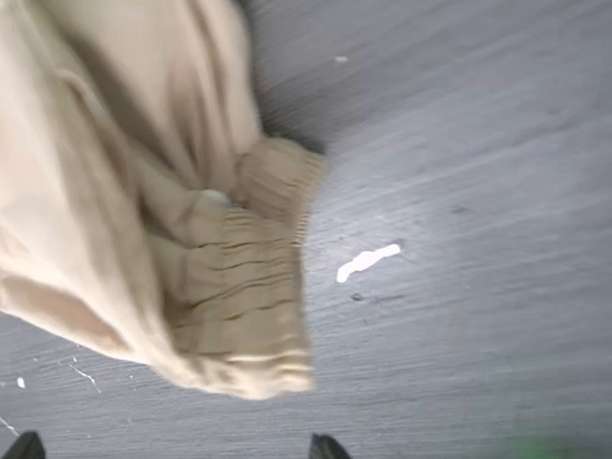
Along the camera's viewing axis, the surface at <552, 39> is 8 in out.
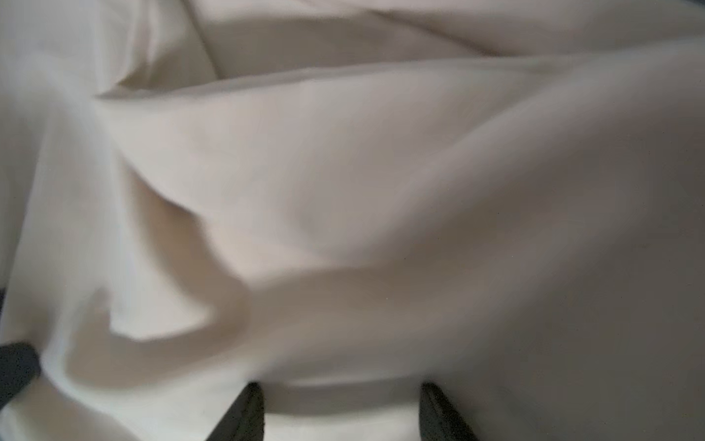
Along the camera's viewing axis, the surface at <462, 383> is 4 in out.
